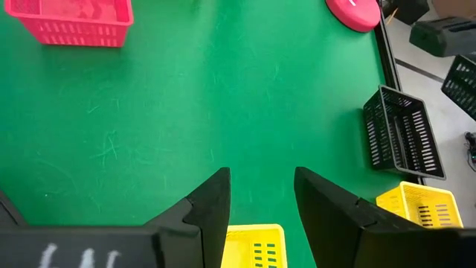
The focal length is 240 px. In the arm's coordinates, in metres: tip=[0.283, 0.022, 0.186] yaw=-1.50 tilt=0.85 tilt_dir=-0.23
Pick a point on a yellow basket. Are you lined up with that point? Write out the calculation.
Yellow basket: at (424, 204)
Where the gripper would land if lowered straight down: (195, 219)
Offset right in the picture ≈ 0.374 m
Offset up in the picture ≈ 0.036 m
Picture right, in the arm's axes = (cos(yaw), sin(yaw)) = (cos(-1.50), sin(-1.50)) = (0.071, -0.997)
Picture up, in the arm's axes = (-sin(yaw), cos(yaw)) = (0.997, 0.071)
Move = offset right × picture right + offset up × picture up = 0.374 × (0.071, -0.997) + 0.036 × (0.997, 0.071) = (0.062, -0.370) m
Goal = tip + move = (0.283, 0.022) + (0.062, -0.370) = (0.345, -0.348) m
Distance to move = √(0.062² + (-0.370)²) = 0.375 m
Lined up (within 0.02 m)? 0.375 ≥ 0.02, so no
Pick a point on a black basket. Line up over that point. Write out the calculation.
Black basket: at (404, 150)
Where the gripper would land if lowered straight down: (195, 219)
Offset right in the picture ≈ 0.376 m
Offset up in the picture ≈ 0.135 m
Picture right, in the arm's axes = (cos(yaw), sin(yaw)) = (cos(-1.50), sin(-1.50)) = (0.071, -0.997)
Picture up, in the arm's axes = (-sin(yaw), cos(yaw)) = (0.997, 0.071)
Move = offset right × picture right + offset up × picture up = 0.376 × (0.071, -0.997) + 0.135 × (0.997, 0.071) = (0.161, -0.365) m
Goal = tip + move = (0.283, 0.022) + (0.161, -0.365) = (0.444, -0.343) m
Distance to move = √(0.161² + (-0.365)²) = 0.399 m
Lined up before moving (within 0.02 m)? 0.399 ≥ 0.02, so no
